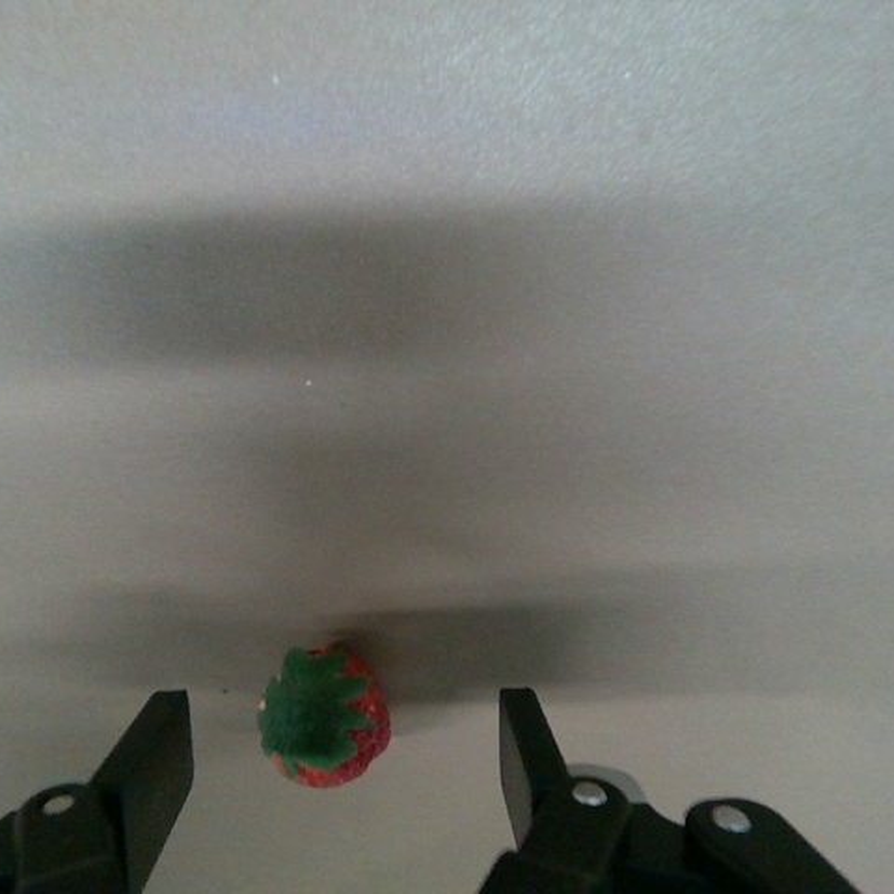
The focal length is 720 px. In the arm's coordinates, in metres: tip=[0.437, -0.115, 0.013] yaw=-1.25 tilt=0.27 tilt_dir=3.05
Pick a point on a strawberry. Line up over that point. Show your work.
Strawberry: at (323, 712)
Where the gripper would land: (351, 680)
Error right in the picture ≈ -0.006 m
Error up in the picture ≈ -0.005 m
Picture right, in the arm's axes = (cos(yaw), sin(yaw)) = (cos(-1.25), sin(-1.25)) = (0.315, -0.949)
Picture up, in the arm's axes = (-sin(yaw), cos(yaw)) = (0.949, 0.315)
Move = error right · picture right + error up · picture up = -0.006 · (0.315, -0.949) + (-0.005) · (0.949, 0.315) = (-0.007, 0.004) m
Goal = tip + move = (0.437, -0.115) + (-0.007, 0.004) = (0.430, -0.111) m
Length of the move = √((-0.007)² + 0.004²) = 0.008 m
Already lined up (within 0.02 m)? 0.008 < 0.02, so yes
